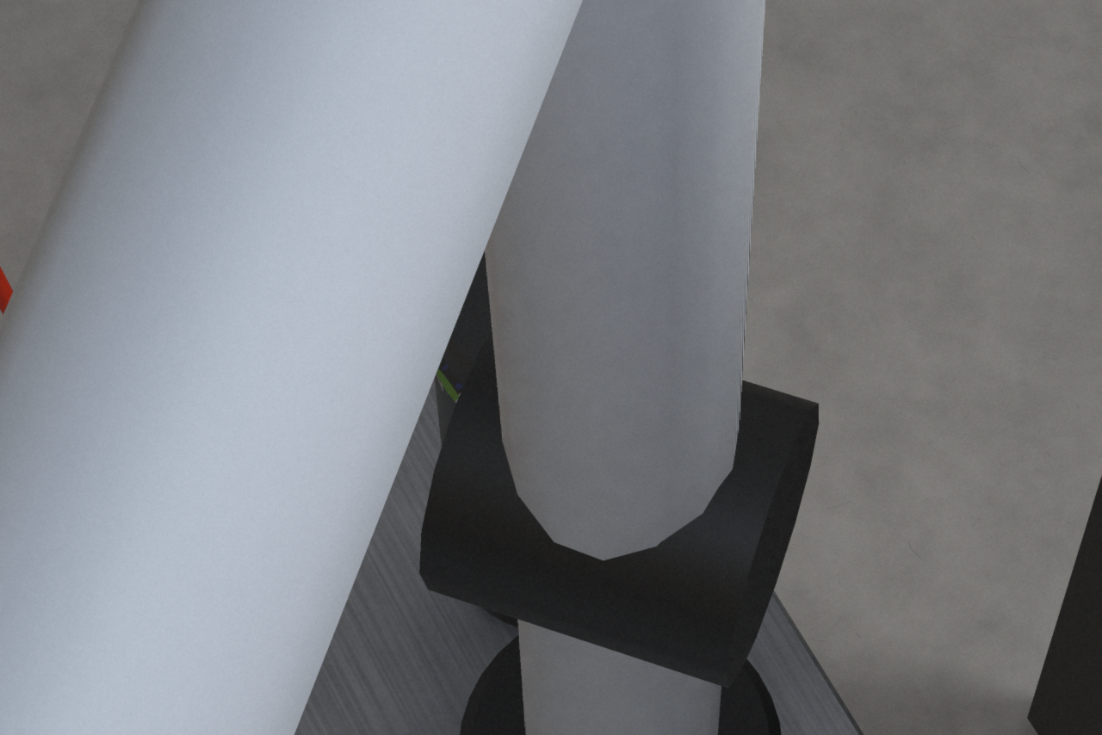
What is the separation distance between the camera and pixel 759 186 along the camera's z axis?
194.6 centimetres

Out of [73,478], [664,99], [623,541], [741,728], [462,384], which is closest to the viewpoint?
[73,478]

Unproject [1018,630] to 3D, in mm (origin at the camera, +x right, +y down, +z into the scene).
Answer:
(287, 162, 1776)

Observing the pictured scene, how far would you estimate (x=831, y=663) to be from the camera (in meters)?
1.767

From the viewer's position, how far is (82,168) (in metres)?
0.373

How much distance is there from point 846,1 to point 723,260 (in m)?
1.470

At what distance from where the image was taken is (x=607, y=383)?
1.991 feet

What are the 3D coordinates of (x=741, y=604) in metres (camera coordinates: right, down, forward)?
(0.045, 0.056, 0.679)

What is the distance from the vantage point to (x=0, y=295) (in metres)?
0.712

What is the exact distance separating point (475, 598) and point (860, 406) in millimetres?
1168

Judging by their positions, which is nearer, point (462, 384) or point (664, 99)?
point (664, 99)

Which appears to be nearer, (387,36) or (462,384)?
(387,36)

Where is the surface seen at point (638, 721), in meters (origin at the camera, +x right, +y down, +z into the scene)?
(0.023, 0.094, 0.767)

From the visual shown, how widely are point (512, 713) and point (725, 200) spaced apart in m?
0.325

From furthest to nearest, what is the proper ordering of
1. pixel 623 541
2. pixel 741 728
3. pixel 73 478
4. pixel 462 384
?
pixel 741 728, pixel 462 384, pixel 623 541, pixel 73 478

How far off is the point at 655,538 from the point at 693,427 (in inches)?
1.88

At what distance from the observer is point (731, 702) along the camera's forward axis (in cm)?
85.5

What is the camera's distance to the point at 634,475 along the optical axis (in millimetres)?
645

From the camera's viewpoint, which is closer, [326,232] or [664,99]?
[326,232]

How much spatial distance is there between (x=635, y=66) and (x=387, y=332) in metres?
0.152

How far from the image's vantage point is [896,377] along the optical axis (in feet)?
6.131

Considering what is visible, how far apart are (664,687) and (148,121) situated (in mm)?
411

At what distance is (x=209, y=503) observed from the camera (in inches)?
13.91
